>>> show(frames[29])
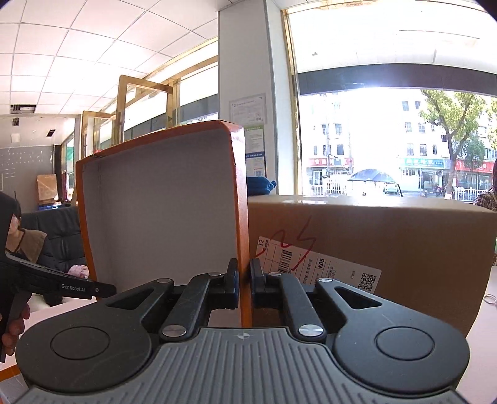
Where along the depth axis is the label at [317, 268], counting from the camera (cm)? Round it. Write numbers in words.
Eighteen centimetres.
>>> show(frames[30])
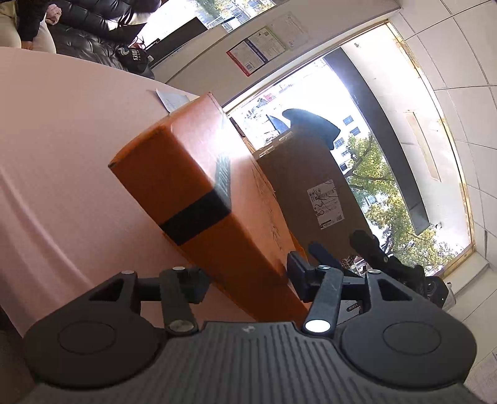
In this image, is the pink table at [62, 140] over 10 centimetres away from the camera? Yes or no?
Yes.
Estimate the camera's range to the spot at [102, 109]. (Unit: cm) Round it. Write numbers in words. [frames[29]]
Three hundred fifty-one centimetres.
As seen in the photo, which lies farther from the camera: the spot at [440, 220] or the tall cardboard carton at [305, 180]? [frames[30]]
The spot at [440, 220].
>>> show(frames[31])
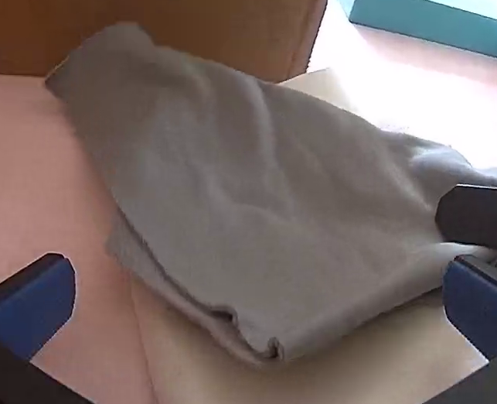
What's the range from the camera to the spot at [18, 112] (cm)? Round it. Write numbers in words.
Twenty-six centimetres.
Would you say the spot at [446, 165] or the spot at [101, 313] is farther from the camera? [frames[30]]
The spot at [446, 165].
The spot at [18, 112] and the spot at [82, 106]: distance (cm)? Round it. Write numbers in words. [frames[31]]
Three centimetres.
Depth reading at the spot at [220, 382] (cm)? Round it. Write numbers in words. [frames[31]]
Sixteen centimetres.
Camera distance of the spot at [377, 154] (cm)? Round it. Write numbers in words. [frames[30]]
Three hundred thirty-nine centimetres.
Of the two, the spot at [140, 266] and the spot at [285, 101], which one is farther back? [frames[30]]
The spot at [285, 101].
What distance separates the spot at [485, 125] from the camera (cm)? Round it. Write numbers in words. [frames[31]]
Thirty-six centimetres.
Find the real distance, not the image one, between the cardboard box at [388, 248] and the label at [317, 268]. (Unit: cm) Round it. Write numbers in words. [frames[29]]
Six centimetres.
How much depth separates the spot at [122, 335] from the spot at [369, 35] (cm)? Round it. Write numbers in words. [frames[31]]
Twenty-five centimetres.
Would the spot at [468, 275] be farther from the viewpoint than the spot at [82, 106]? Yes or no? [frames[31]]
No.
